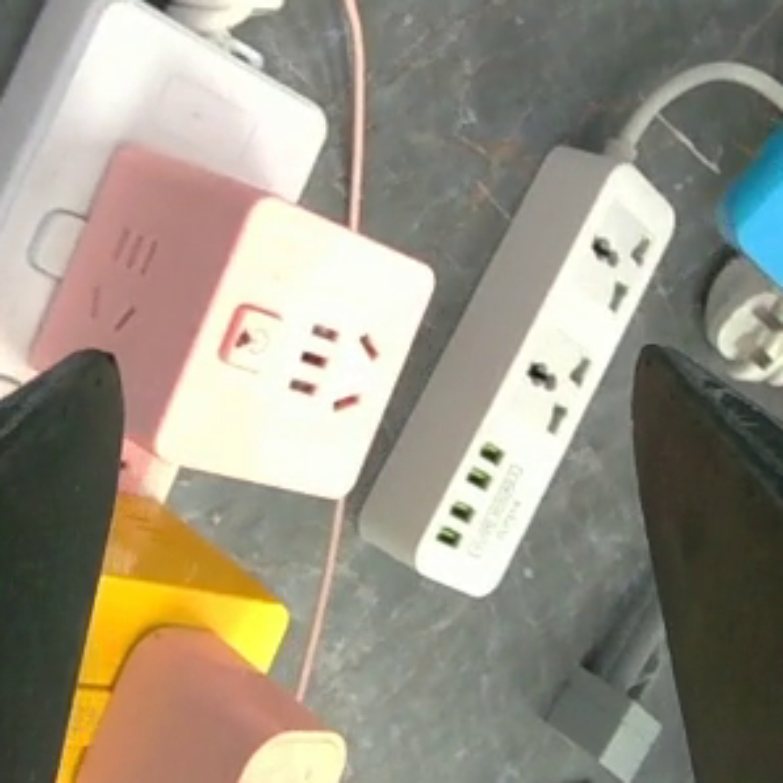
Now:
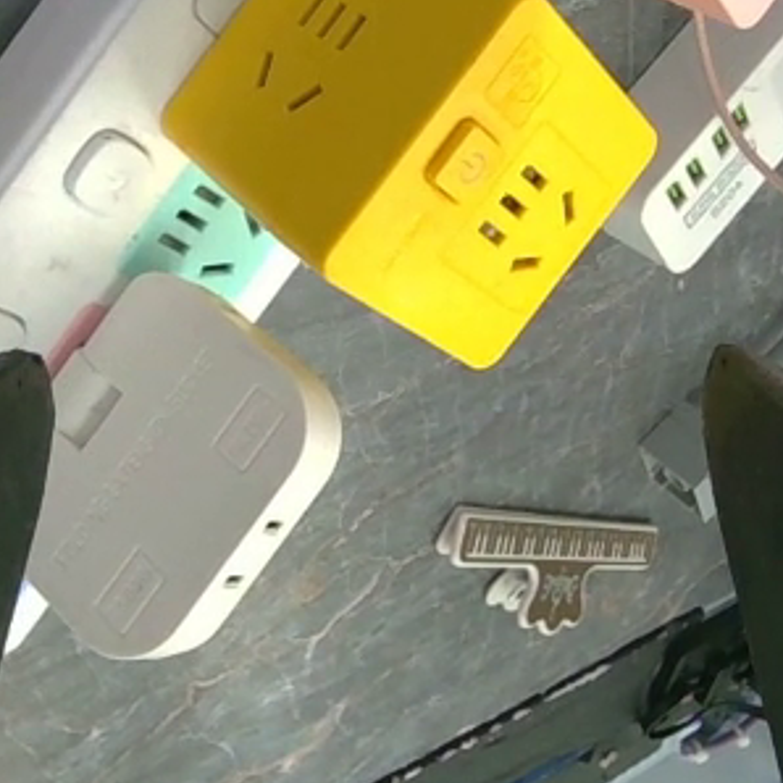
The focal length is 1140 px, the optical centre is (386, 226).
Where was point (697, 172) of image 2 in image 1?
[464, 511]
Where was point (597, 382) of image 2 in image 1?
[471, 685]
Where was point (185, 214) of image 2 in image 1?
out of view
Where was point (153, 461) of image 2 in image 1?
out of view
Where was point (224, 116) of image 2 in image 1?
out of view
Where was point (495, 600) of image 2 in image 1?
out of view
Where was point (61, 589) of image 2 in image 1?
out of view
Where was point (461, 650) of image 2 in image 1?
out of view
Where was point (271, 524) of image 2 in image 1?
out of view
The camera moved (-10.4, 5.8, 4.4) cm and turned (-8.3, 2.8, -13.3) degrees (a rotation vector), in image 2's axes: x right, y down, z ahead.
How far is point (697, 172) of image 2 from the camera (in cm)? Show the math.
Match in image 1: (464, 511)
Lens distortion: small
Corrected for the turn = (464, 511) rotated by (8.3, -2.8, 13.3) degrees = (360, 345)
Parallax in x = 360 − 697 = -337 px
Pixels from centre = 360 − 386 = -26 px
Depth = (focal length × move right − pixels from centre × move ahead) / parallax = (1140 × (-10.4) − (-26) × 4.4) / (-337) = (-11856 − (-114.4)) / (-337) = -11741.6 / (-337) = 34.8 cm
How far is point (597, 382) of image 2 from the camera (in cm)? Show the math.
Match in image 1: (471, 685)
Lens distortion: small
Corrected for the turn = (471, 685) rotated by (8.3, -2.8, 13.3) degrees = (329, 504)
Parallax in x = 329 − 597 = -268 px
Pixels from centre = 329 − 386 = -57 px
Depth = (focal length × move right − pixels from centre × move ahead) / parallax = (1140 × (-10.4) − (-57) × 4.4) / (-268) = (-11856 − (-250.8)) / (-268) = -11605.2 / (-268) = 43.3 cm
